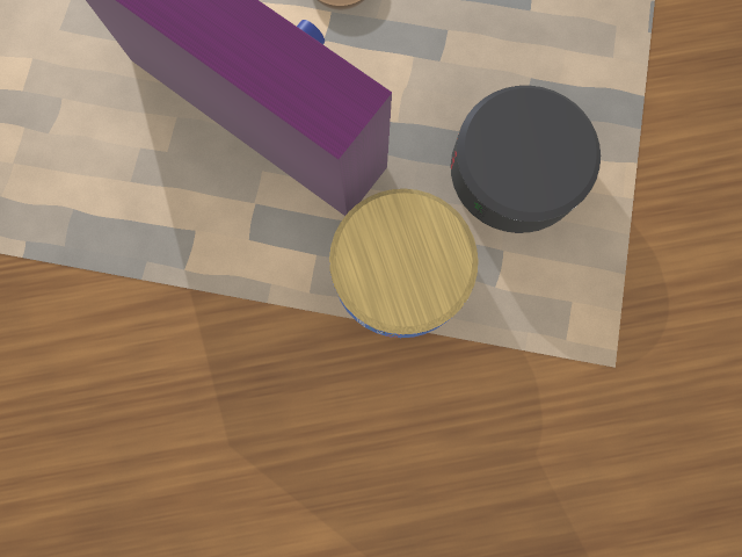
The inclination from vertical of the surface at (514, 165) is 90 deg.
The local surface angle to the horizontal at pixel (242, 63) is 0 deg.
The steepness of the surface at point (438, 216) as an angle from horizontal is 0 deg.
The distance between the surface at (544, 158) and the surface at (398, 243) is 0.10 m.
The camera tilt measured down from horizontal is 80 deg.
